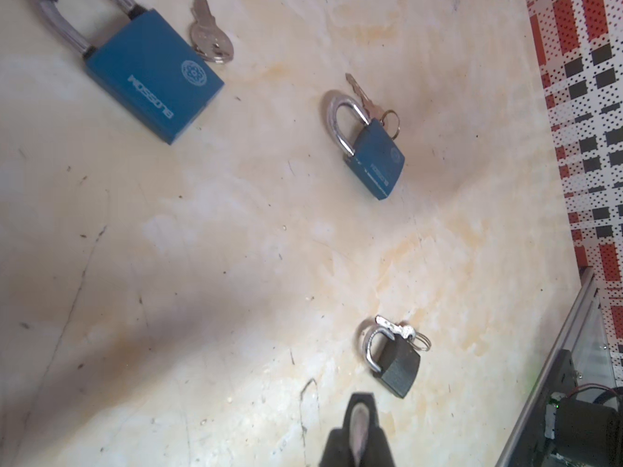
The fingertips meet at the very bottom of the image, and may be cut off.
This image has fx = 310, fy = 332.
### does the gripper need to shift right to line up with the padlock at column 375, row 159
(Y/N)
Y

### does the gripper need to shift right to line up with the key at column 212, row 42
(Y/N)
N

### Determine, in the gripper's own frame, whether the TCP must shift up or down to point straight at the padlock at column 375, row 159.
up

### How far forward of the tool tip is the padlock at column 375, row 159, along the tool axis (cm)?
14.8

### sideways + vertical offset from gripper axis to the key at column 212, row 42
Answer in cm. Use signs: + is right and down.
-6.7, -11.2

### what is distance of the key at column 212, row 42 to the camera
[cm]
15.0

